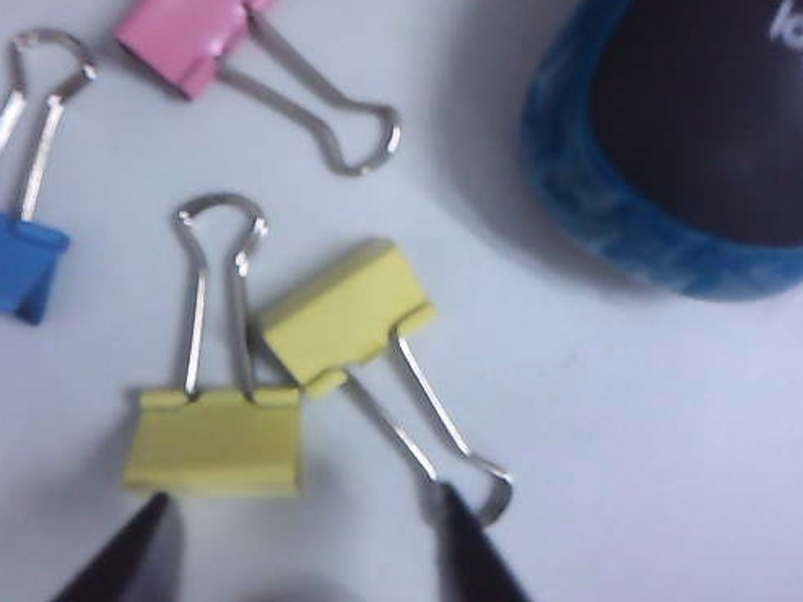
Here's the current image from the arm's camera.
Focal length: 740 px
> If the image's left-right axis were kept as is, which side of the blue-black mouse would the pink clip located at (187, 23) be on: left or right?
Left
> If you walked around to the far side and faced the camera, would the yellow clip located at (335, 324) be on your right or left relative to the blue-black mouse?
Right
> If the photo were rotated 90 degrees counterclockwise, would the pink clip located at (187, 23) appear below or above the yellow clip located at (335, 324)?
Below
